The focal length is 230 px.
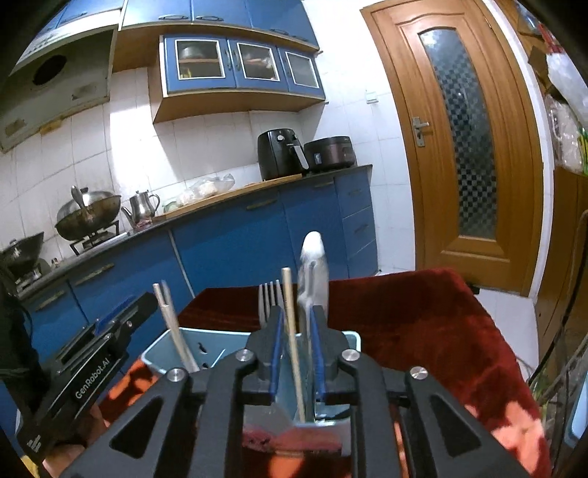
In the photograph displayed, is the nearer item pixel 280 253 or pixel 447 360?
pixel 447 360

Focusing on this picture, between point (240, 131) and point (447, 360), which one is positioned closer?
point (447, 360)

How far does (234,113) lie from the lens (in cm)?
120.1

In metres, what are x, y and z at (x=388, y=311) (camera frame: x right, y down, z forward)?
(0.146, 0.087, 0.319)

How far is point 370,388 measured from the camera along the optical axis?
0.06 meters

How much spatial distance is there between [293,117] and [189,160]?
2.989ft

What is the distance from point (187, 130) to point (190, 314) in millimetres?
1089

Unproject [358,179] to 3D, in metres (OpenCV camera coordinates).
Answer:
(0.396, -0.469, 1.303)

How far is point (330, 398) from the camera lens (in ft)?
0.22

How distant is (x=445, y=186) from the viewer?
1054mm

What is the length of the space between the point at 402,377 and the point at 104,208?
2.919 feet

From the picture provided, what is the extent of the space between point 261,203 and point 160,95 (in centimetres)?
71.4

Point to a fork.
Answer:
[267,303]

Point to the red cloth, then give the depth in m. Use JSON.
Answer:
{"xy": [423, 324], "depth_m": 0.268}

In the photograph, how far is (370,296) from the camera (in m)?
0.37

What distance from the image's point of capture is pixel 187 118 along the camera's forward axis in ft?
3.31

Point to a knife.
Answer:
(313, 276)

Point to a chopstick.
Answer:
[292,331]

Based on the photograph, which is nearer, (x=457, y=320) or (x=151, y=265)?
(x=457, y=320)

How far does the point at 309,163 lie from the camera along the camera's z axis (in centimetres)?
132.2

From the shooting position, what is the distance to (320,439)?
0.430ft
